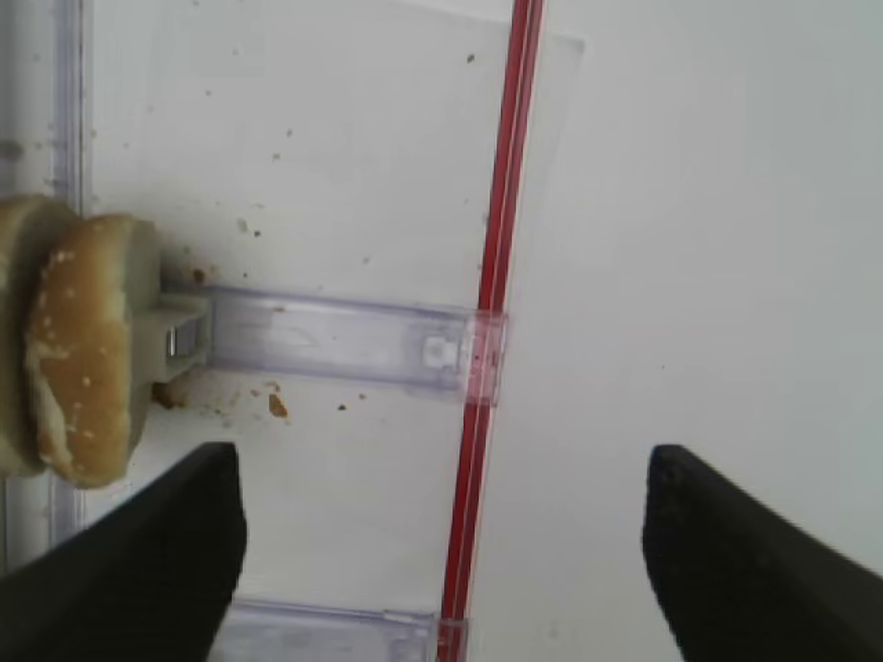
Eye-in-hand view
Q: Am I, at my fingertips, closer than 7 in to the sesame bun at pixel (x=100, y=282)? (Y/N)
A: Y.
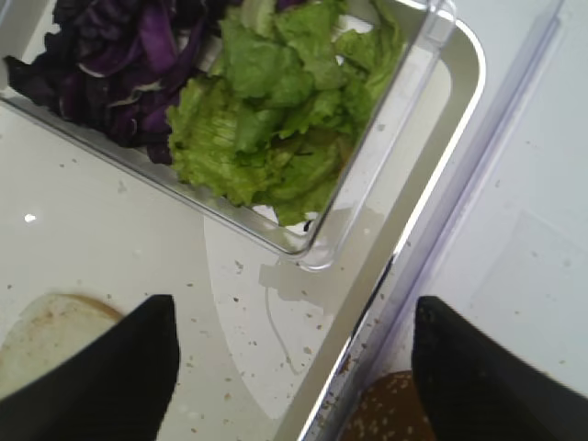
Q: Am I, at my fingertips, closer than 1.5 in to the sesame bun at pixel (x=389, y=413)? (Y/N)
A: N.
